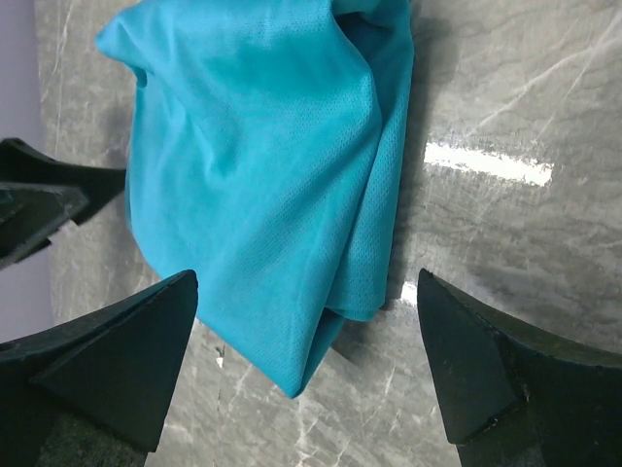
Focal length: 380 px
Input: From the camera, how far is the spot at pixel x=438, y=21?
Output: 15.4 cm
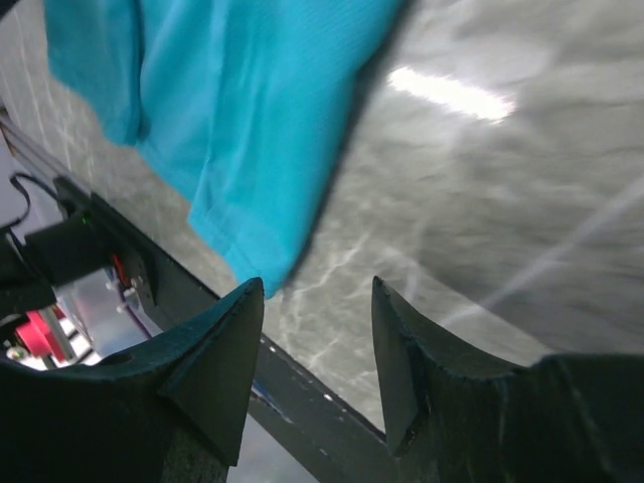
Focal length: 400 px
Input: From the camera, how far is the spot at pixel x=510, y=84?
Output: 11.0 cm
